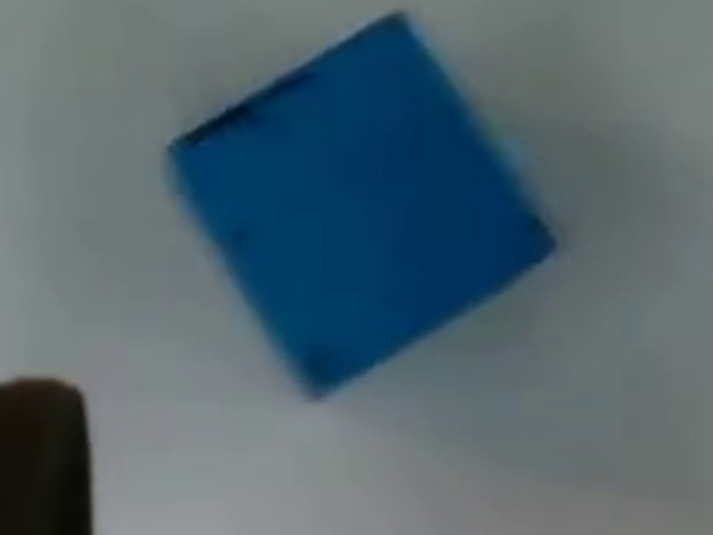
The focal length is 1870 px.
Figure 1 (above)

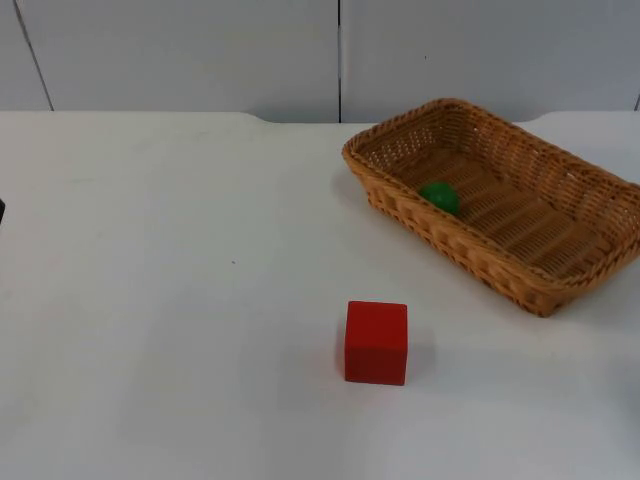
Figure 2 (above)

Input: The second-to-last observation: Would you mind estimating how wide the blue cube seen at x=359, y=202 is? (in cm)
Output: 5.0 cm.
